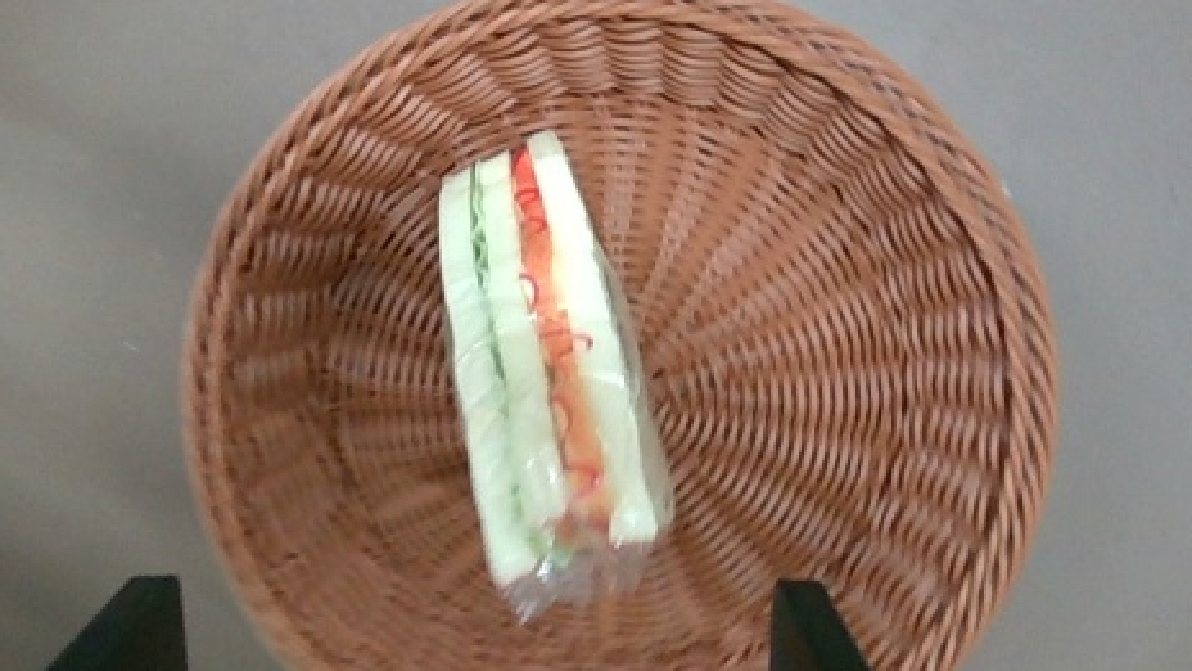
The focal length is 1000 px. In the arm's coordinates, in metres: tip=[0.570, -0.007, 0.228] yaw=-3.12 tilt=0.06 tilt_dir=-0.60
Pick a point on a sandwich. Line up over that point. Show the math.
Sandwich: pixel (545, 381)
Where the gripper would land: (536, 406)
Gap right in the picture ~ 0.003 m
Gap up in the picture ~ 0.006 m
Picture right, in the arm's axes = (cos(yaw), sin(yaw)) = (cos(-3.12), sin(-3.12)) = (-1.000, -0.022)
Picture up, in the arm's axes = (-sin(yaw), cos(yaw)) = (0.022, -1.000)
Move = gap right * picture right + gap up * picture up = 0.003 * (-1.000, -0.022) + 0.006 * (0.022, -1.000) = (-0.003, -0.006) m
Target = tip + move = (0.570, -0.007) + (-0.003, -0.006) = (0.567, -0.013) m
Distance to move = sqrt((-0.003)**2 + (-0.006)**2) = 0.007 m
Lined up to begin with (within 0.02 m)? 0.007 < 0.02, so yes
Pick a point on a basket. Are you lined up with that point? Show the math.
Basket: pixel (838, 420)
Where the gripper would land: (536, 406)
Gap right in the picture ~ 0.106 m
Gap up in the picture ~ -0.028 m
Picture right, in the arm's axes = (cos(yaw), sin(yaw)) = (cos(-3.12), sin(-3.12)) = (-1.000, -0.022)
Picture up, in the arm's axes = (-sin(yaw), cos(yaw)) = (0.022, -1.000)
Move = gap right * picture right + gap up * picture up = 0.106 * (-1.000, -0.022) + (-0.028) * (0.022, -1.000) = (-0.107, 0.026) m
Target = tip + move = (0.570, -0.007) + (-0.107, 0.026) = (0.463, 0.019) m
Distance to move = sqrt((-0.107)**2 + 0.026**2) = 0.110 m
Lined up (within 0.02 m)? 0.110 >= 0.02, so no
